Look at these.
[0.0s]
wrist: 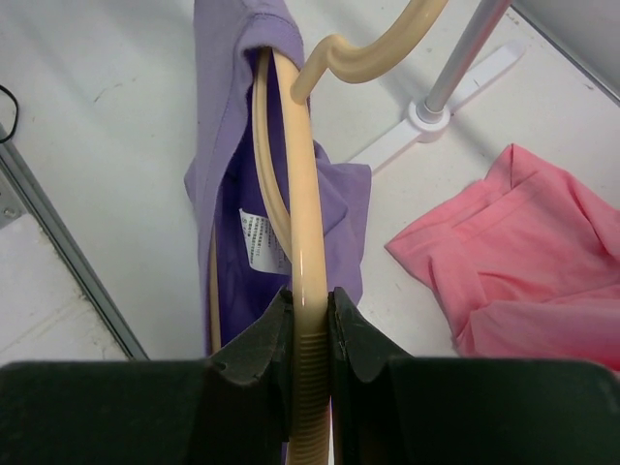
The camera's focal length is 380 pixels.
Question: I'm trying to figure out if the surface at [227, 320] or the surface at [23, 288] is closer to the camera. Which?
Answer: That would be the surface at [227, 320].

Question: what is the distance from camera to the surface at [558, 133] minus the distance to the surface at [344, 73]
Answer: It's 15.7 inches farther away.

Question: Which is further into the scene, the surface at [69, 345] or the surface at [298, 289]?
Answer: the surface at [69, 345]

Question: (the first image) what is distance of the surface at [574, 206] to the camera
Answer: It's roughly 18.5 inches from the lens.

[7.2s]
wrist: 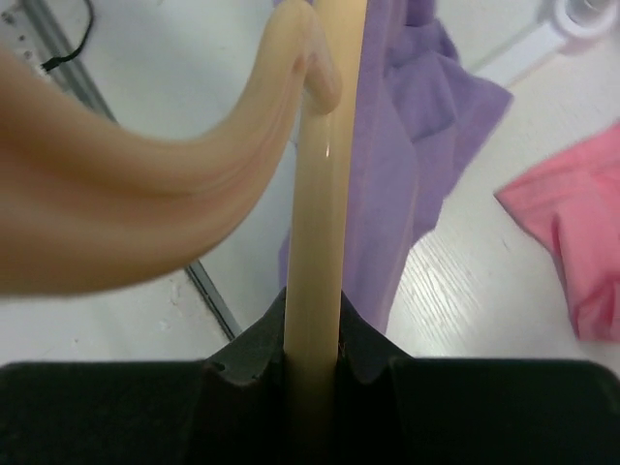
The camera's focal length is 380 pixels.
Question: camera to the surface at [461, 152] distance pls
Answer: 14.8 inches or so.

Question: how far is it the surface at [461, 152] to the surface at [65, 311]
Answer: roughly 18.2 inches

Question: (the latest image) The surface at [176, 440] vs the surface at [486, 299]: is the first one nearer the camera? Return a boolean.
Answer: True

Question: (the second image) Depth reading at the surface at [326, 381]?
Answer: It's 3.5 inches away.

